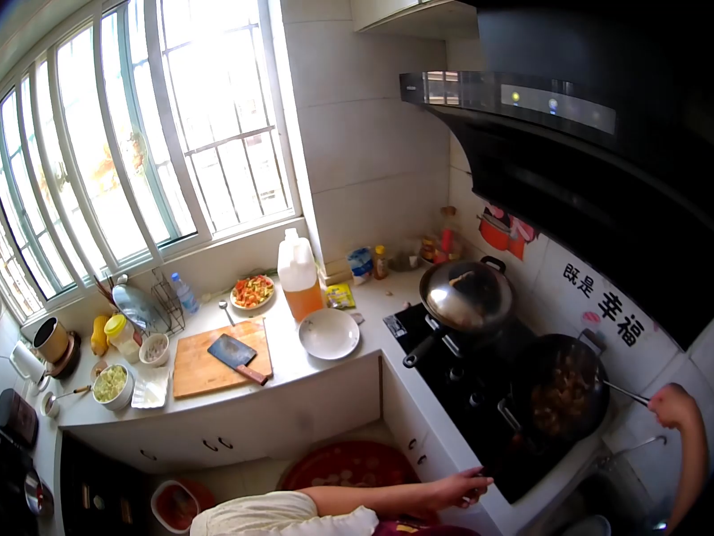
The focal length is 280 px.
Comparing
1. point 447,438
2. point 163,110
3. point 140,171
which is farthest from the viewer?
point 140,171

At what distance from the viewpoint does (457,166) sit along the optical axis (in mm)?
1022

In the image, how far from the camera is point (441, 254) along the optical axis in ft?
3.54

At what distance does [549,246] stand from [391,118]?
0.70m

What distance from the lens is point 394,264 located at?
1.15 m

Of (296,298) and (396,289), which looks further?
(396,289)

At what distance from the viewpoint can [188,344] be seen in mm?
910

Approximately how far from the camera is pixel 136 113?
0.68 m

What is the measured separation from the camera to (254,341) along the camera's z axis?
90.8 centimetres

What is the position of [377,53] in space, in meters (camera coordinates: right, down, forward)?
(0.075, -0.717, 0.715)

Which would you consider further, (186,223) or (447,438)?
(186,223)

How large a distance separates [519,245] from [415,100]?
1.999ft

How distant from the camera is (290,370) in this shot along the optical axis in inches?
31.79

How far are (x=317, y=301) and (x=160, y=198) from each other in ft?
2.62

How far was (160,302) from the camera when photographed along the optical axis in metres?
0.93

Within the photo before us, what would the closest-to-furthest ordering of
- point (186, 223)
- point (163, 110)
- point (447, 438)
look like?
1. point (447, 438)
2. point (163, 110)
3. point (186, 223)

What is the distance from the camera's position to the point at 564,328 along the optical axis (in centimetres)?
70.6

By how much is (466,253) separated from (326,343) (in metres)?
0.72

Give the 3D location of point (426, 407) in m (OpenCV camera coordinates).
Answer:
(0.202, 0.399, 0.702)

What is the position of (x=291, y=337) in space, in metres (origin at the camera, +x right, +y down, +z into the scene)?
(-0.228, 0.243, 0.928)

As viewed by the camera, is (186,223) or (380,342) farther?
(186,223)

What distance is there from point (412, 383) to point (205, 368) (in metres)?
0.70

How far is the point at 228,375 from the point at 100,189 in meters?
0.99
